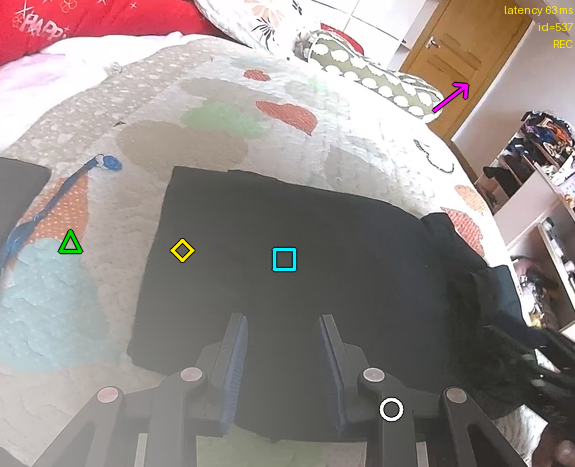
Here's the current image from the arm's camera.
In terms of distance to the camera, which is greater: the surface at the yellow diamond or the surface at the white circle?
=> The surface at the yellow diamond
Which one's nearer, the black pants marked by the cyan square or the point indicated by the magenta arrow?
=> The black pants marked by the cyan square
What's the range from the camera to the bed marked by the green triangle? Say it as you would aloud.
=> One hundred forty-six millimetres
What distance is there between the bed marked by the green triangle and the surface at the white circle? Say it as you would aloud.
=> One hundred ninety-seven millimetres
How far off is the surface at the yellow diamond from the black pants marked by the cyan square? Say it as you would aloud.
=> Fifty-eight millimetres
